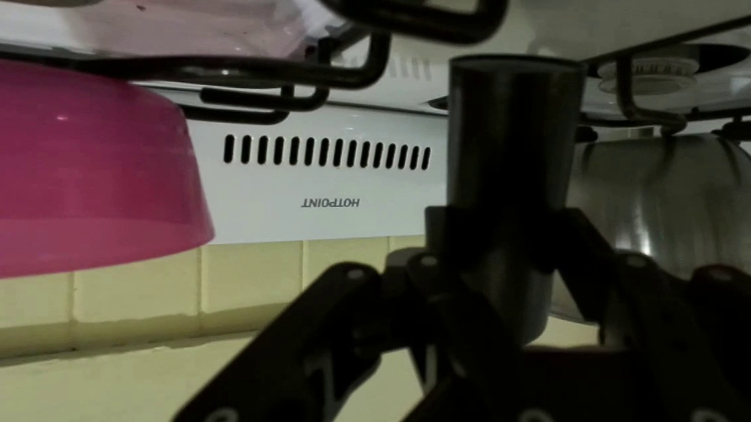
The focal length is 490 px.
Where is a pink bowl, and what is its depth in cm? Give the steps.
Pixel: (94, 197)
Opposite edges: (98, 77), (98, 266)
Size in pixels = 266 - 77 = 189 px
Actual size ≈ 5.3 cm
Depth = focal length · actual size / size in pixels = 490 · 5.3 / 189 = 13.7 cm
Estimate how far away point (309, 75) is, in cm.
14.6
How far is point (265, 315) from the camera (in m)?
0.408
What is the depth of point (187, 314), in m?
0.380
